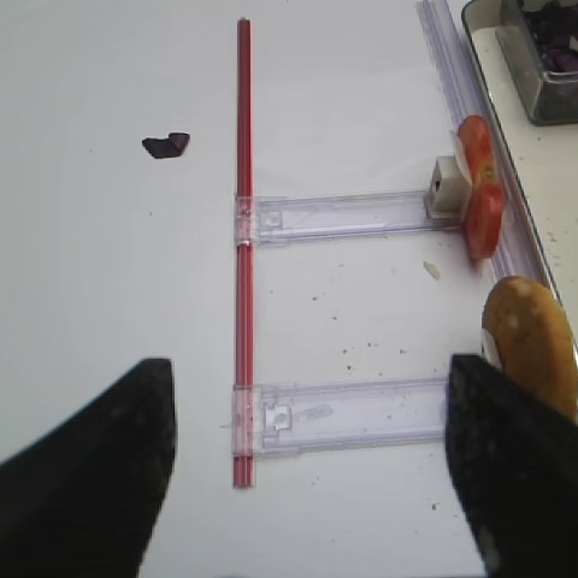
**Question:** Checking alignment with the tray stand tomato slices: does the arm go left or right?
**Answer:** right

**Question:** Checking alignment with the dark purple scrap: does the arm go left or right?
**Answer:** left

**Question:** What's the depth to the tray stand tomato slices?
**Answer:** 35.2 cm

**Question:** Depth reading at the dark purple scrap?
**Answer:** 45.2 cm

